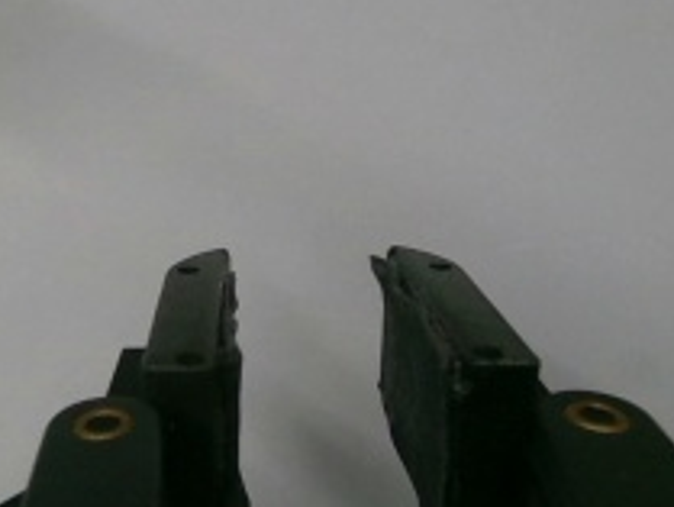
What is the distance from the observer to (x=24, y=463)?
12.7 centimetres

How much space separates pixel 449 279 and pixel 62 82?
12.5cm

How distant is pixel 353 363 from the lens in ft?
0.446

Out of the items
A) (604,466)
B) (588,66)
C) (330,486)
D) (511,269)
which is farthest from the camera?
(588,66)

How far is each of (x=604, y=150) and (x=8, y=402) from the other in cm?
13.6

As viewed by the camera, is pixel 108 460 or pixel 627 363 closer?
pixel 108 460

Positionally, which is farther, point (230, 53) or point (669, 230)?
point (230, 53)

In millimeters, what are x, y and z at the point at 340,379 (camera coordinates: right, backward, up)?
(0, -134, -24)

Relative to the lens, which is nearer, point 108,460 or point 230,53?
point 108,460

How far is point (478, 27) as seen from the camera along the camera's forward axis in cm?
17.8

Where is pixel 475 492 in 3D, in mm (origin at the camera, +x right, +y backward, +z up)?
(14, -73, -24)

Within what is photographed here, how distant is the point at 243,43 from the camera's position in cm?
17.7

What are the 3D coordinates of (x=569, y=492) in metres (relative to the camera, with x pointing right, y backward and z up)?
(0.019, -0.062, -0.020)

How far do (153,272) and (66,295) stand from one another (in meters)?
0.019

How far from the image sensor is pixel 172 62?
0.571ft

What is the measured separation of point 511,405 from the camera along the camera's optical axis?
2.86 inches

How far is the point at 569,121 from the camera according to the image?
0.164 m

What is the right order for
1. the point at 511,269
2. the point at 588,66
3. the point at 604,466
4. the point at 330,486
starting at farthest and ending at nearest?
the point at 588,66, the point at 511,269, the point at 330,486, the point at 604,466

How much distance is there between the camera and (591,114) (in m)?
0.165

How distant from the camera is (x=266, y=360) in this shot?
136mm

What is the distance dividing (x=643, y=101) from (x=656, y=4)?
3.2 cm

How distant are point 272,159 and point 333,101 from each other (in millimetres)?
21

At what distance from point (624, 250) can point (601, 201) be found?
0.038 feet
